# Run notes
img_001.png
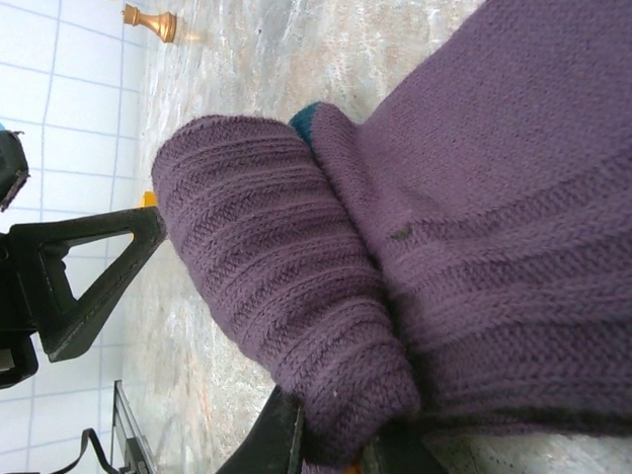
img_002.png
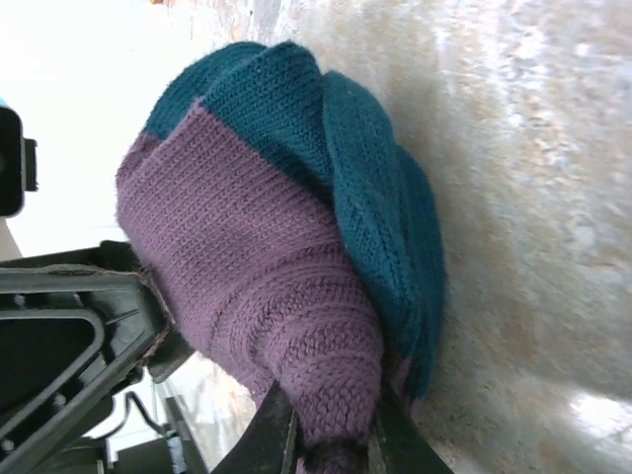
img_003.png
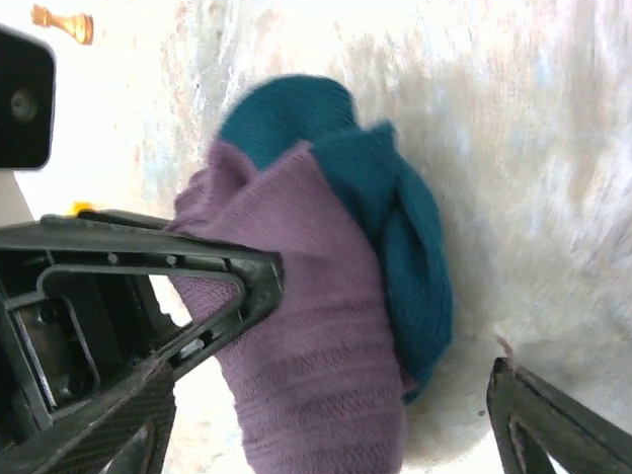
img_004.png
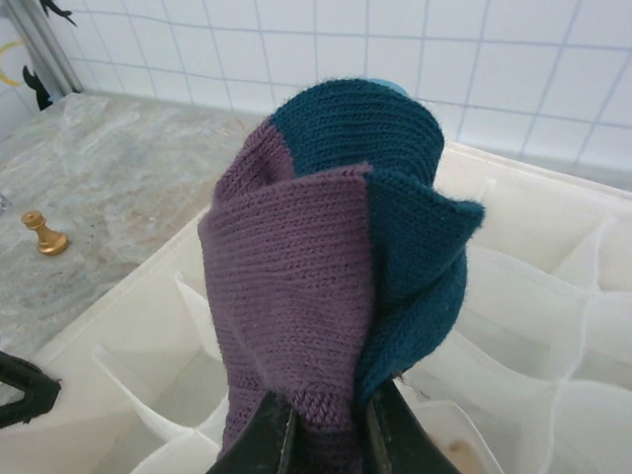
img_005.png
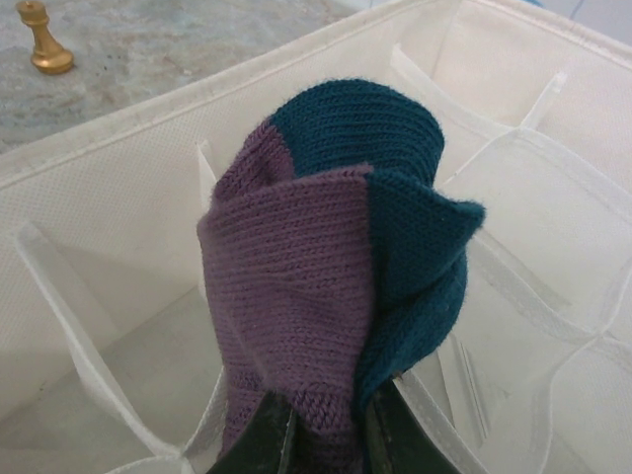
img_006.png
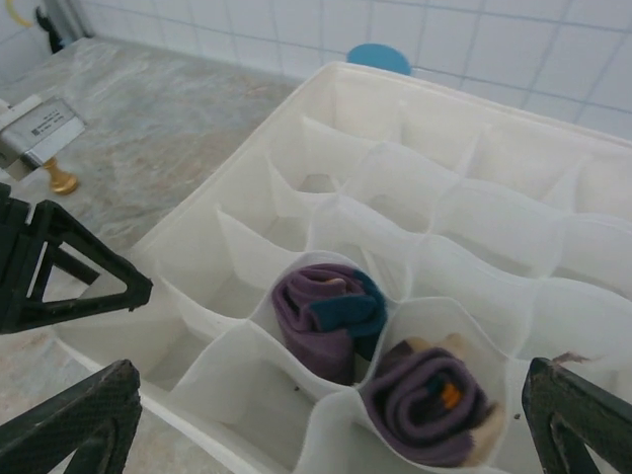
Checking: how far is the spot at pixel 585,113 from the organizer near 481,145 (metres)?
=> 0.187
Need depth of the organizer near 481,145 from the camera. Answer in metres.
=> 0.352
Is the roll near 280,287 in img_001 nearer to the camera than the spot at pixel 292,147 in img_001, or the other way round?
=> roll near 280,287 in img_001
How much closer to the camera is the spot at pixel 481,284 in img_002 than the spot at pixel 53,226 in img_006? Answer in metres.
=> 0.119
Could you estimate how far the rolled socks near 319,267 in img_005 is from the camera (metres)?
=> 0.078
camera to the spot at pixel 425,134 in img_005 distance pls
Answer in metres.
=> 0.083
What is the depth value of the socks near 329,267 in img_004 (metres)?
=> 0.078
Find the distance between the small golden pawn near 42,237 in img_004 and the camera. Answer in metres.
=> 0.404
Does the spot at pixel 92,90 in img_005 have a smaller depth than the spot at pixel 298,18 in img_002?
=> No
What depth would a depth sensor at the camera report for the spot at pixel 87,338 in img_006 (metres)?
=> 0.244
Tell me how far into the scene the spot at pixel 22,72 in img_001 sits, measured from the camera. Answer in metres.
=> 0.606
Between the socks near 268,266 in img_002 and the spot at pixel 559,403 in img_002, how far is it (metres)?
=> 0.060
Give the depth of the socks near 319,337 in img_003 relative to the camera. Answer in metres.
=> 0.097
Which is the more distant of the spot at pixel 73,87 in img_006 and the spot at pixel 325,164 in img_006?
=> spot at pixel 73,87 in img_006
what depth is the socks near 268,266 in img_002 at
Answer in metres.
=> 0.084
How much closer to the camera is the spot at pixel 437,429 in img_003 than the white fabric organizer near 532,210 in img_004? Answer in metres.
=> 0.183
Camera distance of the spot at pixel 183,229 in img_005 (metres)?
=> 0.184
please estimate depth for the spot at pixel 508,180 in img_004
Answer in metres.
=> 0.303
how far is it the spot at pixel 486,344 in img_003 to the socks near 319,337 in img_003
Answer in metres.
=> 0.043
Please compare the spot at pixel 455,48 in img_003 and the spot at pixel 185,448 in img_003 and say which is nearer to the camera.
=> spot at pixel 455,48 in img_003
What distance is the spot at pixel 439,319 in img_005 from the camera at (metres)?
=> 0.090
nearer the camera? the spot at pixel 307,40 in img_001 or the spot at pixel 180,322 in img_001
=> spot at pixel 307,40 in img_001
